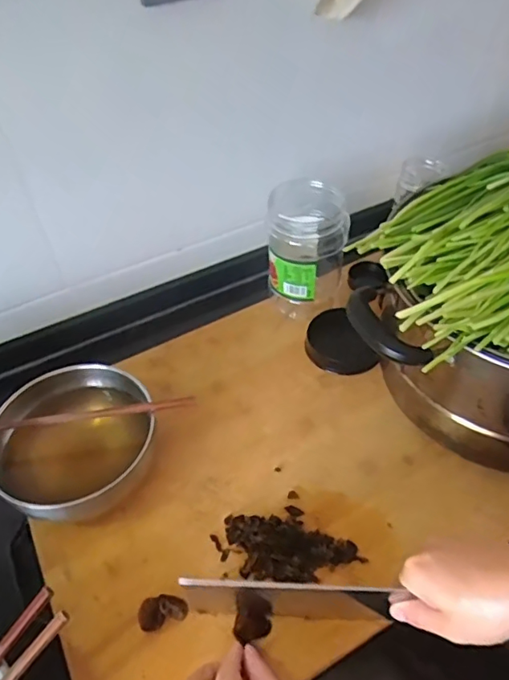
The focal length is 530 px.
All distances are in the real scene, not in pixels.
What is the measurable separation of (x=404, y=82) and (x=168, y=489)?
79.9 centimetres

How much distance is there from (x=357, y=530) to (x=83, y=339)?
423 mm

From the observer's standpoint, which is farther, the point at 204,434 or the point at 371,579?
the point at 204,434

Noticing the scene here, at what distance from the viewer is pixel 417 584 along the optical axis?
1.185 ft

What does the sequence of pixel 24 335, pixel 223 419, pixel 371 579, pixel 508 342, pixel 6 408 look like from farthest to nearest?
1. pixel 24 335
2. pixel 223 419
3. pixel 6 408
4. pixel 371 579
5. pixel 508 342

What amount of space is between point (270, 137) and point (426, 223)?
636 millimetres

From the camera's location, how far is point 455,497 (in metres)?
0.501

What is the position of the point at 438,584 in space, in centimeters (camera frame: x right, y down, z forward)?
(12.1, 16.1, 34.8)

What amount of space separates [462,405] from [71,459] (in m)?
0.370

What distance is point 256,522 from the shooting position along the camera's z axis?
484 mm

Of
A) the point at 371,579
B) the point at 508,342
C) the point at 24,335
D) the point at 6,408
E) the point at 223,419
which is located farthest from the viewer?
the point at 24,335

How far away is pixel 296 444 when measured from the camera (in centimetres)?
54.4

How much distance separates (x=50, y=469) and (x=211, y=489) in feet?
0.515

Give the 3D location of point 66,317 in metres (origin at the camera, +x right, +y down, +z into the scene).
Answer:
(-0.240, -0.028, 0.675)

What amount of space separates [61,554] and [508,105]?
1019mm

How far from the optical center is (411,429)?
0.535 m

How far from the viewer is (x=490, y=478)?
50.1 centimetres

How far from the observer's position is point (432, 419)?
19.29 inches

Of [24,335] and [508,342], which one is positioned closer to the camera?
[508,342]

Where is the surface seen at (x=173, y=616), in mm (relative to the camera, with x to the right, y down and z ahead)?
(-67, 226, 433)

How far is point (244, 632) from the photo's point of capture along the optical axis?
16.45 inches

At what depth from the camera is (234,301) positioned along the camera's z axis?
73.5cm

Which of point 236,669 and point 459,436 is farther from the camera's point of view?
point 459,436
